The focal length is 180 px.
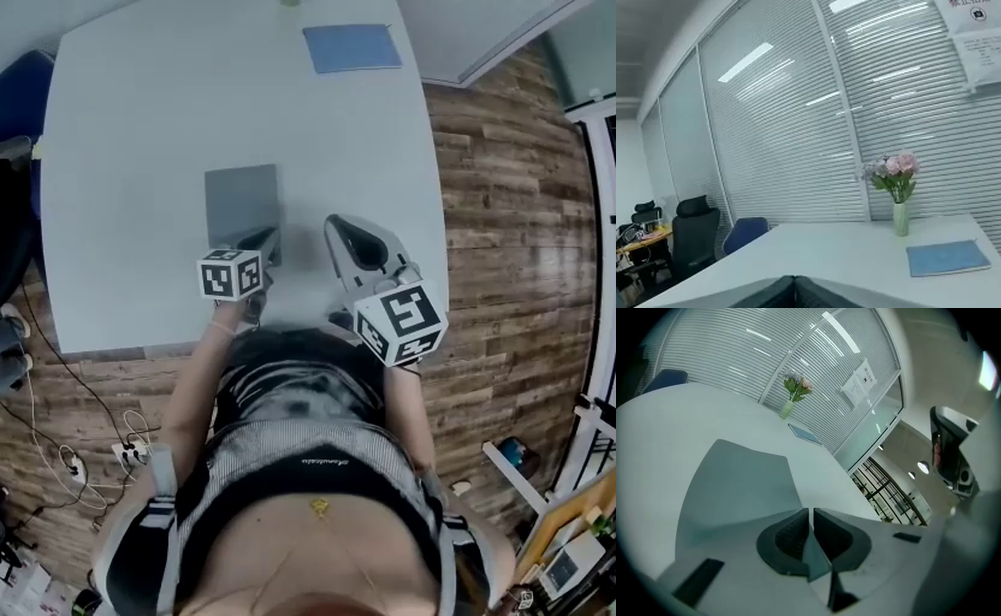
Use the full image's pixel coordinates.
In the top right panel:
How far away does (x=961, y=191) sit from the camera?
2.094ft

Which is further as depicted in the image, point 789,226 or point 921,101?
point 789,226

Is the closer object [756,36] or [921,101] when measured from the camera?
[921,101]

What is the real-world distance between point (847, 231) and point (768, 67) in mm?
1019

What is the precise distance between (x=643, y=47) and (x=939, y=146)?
13.464ft

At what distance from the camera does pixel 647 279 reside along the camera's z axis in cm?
114.1

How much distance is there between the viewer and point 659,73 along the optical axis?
1921mm

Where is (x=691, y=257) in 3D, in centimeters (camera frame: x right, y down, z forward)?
(-94.4, 80.2, 116.7)

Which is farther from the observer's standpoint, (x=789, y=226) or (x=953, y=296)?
(x=789, y=226)

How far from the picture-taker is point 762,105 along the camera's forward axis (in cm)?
113.0

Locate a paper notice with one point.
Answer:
(979, 24)

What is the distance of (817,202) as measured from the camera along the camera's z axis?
0.988 meters

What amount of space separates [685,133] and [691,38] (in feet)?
3.068

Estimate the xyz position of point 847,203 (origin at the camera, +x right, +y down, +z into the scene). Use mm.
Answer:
(198, 244, 906)

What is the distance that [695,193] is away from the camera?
1657mm

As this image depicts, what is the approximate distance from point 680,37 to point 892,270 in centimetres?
254.1

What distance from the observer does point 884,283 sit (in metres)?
0.376

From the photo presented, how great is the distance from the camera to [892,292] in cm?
34.0
